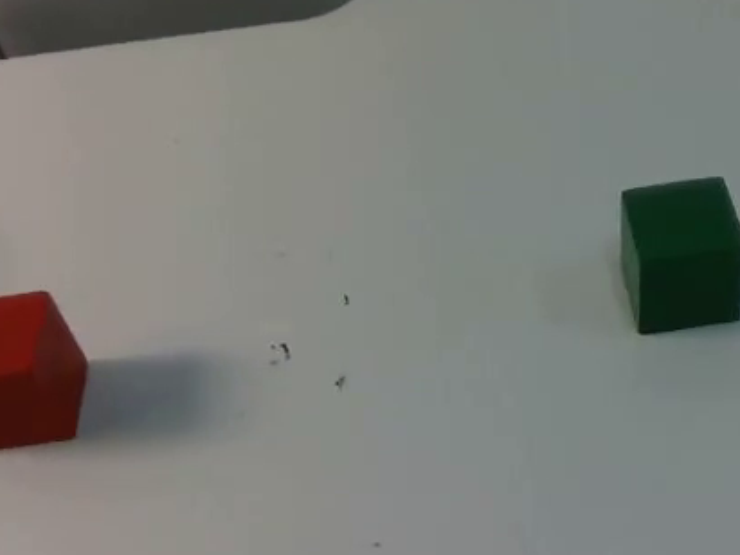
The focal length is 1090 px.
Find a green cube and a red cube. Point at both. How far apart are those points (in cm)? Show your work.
Green cube: pixel (683, 254), depth ≈ 48.8 cm
Red cube: pixel (6, 370), depth ≈ 47.8 cm
Difference across the image ≈ 29.9 cm
Depth difference = 48.8 - 47.8 = 1.0 cm
Total distance = √(difference across the image² + depth difference²) = √(29.9² + 1.0²) = 29.9 cm
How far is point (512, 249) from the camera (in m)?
0.57
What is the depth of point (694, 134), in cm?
61.7
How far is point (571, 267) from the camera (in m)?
0.56
